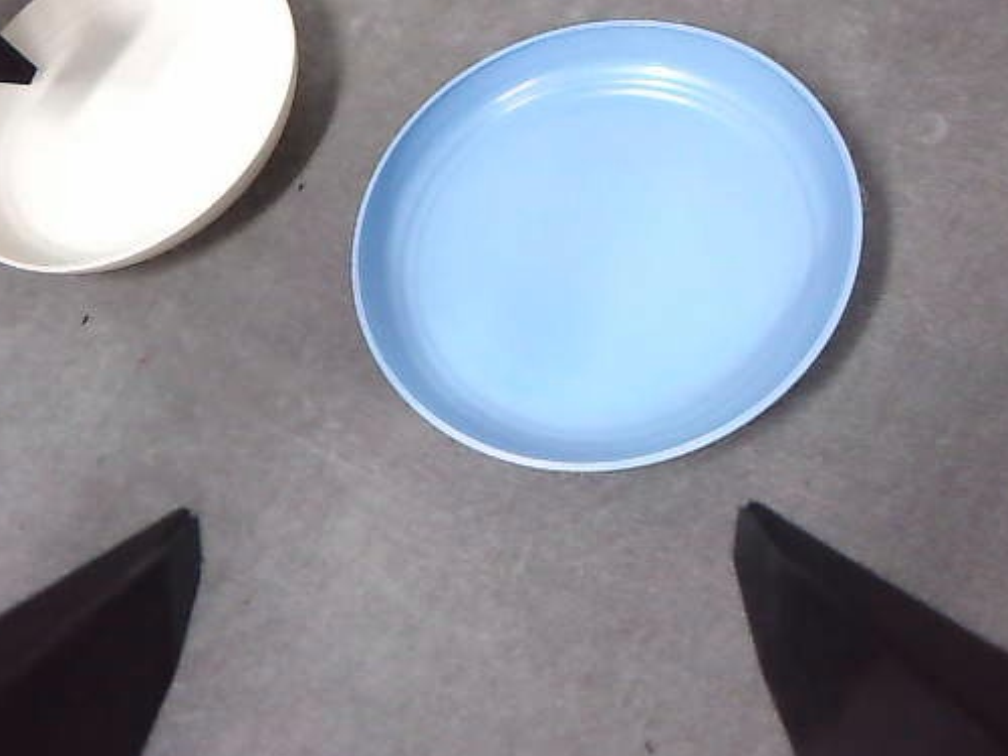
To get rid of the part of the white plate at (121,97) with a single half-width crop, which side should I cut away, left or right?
Left.
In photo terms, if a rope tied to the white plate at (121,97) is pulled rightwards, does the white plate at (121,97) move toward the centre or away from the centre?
Toward the centre.
